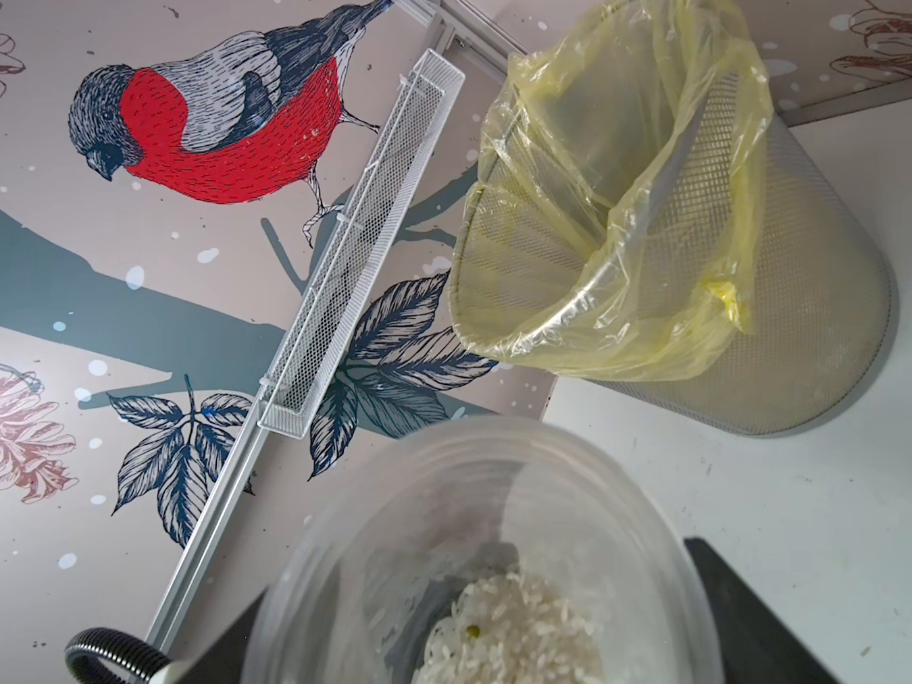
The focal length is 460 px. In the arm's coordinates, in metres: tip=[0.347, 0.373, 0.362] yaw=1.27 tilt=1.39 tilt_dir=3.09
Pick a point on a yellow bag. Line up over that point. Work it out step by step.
Yellow bag: pixel (601, 277)
Where the gripper would land: right of the picture
Gap right in the picture ~ -0.008 m
Gap up in the picture ~ 0.134 m
Picture right, in the arm's axes = (cos(yaw), sin(yaw)) = (cos(1.27), sin(1.27)) = (0.296, 0.955)
Picture up, in the arm's axes = (-sin(yaw), cos(yaw)) = (-0.955, 0.296)
Move = gap right * picture right + gap up * picture up = -0.008 * (0.296, 0.955) + 0.134 * (-0.955, 0.296) = (-0.130, 0.032) m
Target = tip + move = (0.347, 0.373) + (-0.130, 0.032) = (0.217, 0.405) m
Distance to move = sqrt((-0.130)**2 + 0.032**2) = 0.134 m
Lined up to begin with (within 0.02 m)? 0.134 >= 0.02, so no
